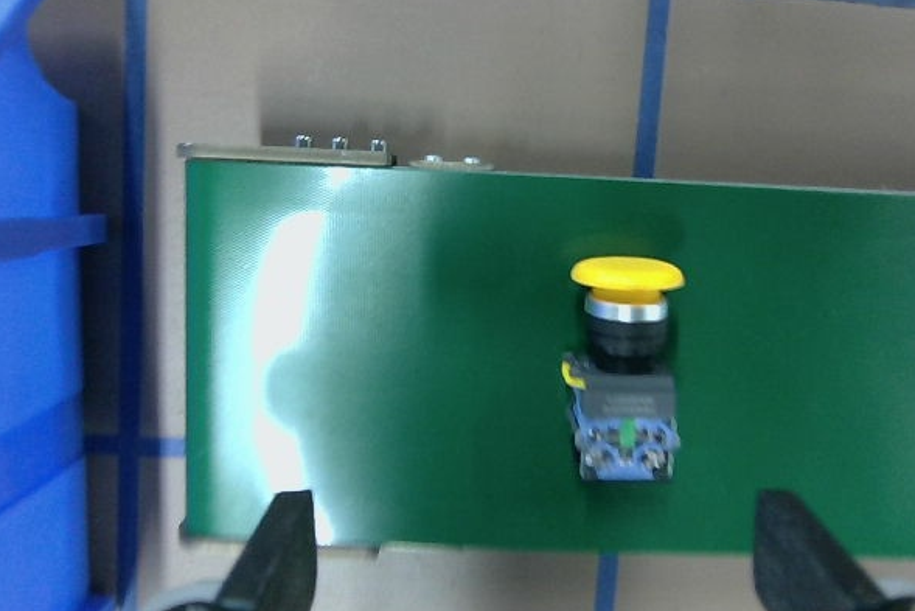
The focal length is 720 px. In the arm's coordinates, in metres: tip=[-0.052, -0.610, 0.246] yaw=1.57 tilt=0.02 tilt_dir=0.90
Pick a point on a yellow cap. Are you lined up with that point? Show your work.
Yellow cap: at (622, 280)
Spot straight below the gripper: (511, 350)
Offset right in the image ≈ 0.041 m
Offset up in the image ≈ 0.031 m
Image right, in the arm's axes = (cos(yaw), sin(yaw)) = (cos(1.57), sin(1.57)) = (0.001, 1.000)
Image up, in the arm's axes = (-sin(yaw), cos(yaw)) = (-1.000, 0.001)
Move = offset right * image right + offset up * image up = 0.041 * (0.001, 1.000) + 0.031 * (-1.000, 0.001) = (-0.031, 0.041) m
New position = tip + move = (-0.052, -0.610) + (-0.031, 0.041) = (-0.083, -0.569) m
Distance to move = sqrt((-0.031)^2 + 0.041^2) = 0.051 m
Lined up (within 0.02 m)? 0.051 >= 0.02, so no
